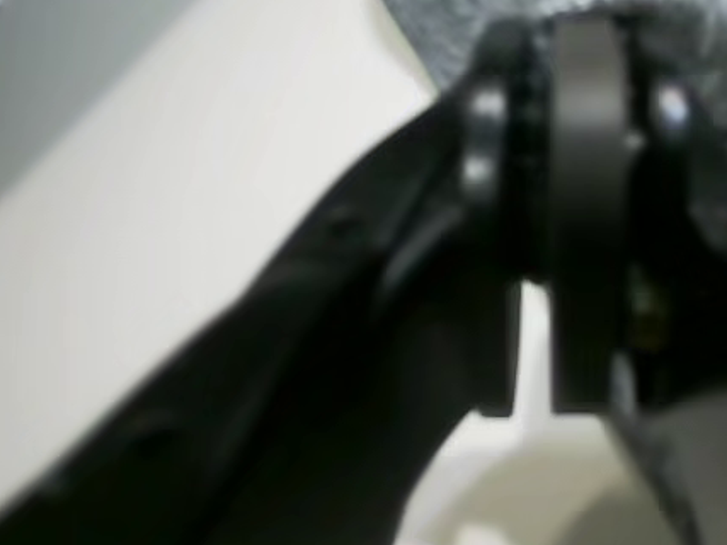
Could you figure out which of the surface at (479, 123) and the surface at (60, 249) is farther away? Tell me briefly.
Answer: The surface at (60, 249), by depth.
In this photo, does the surface at (436, 516) lie less than 40 cm from the point the shot was taken from?
Answer: yes
Would the surface at (222, 53) be more than 50 cm from the camera in this shot?
Answer: no
How far is the surface at (60, 249) to the surface at (251, 457)? Tell me briefly.
Answer: Best guess: 32.4 cm.
depth of the surface at (293, 336)
Tell me briefly.
Answer: The camera is 7.7 cm from the surface at (293, 336).
